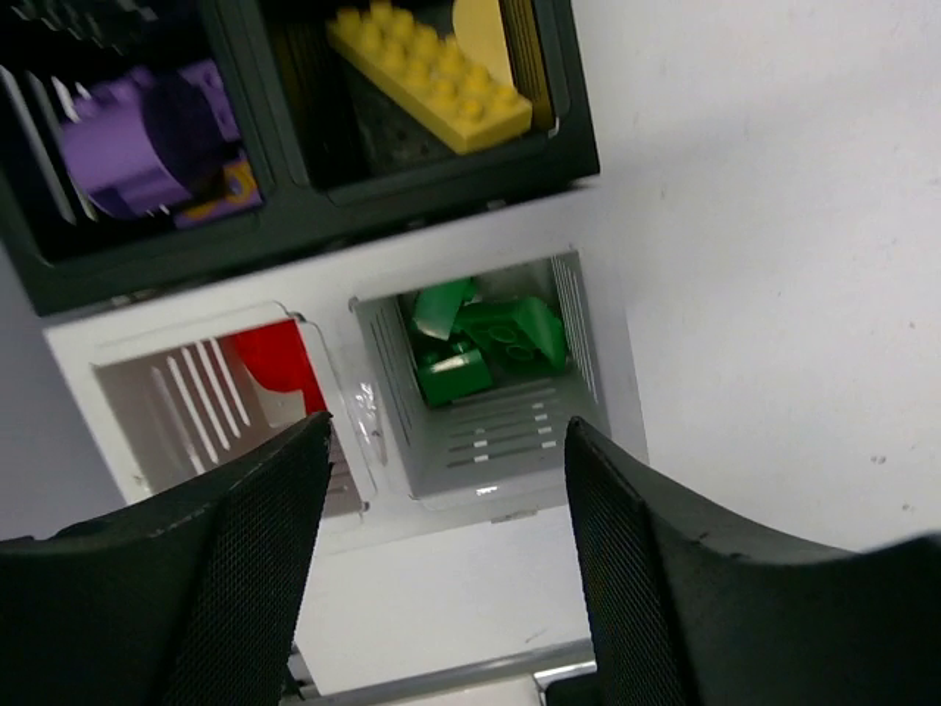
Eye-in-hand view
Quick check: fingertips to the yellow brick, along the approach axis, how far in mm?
135 millimetres
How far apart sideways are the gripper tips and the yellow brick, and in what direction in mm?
11 millimetres to the left
